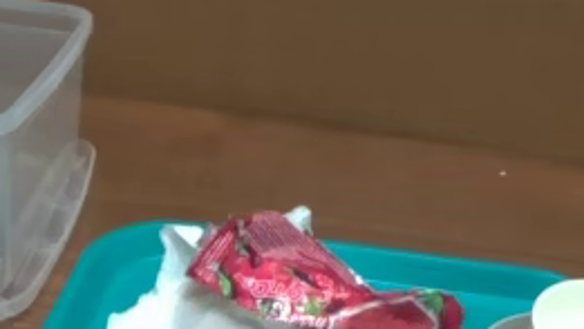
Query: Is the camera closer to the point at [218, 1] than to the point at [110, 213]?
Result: No
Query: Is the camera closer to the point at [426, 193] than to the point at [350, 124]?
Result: Yes
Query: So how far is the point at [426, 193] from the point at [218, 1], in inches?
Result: 8.6 in
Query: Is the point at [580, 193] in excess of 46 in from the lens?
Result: No
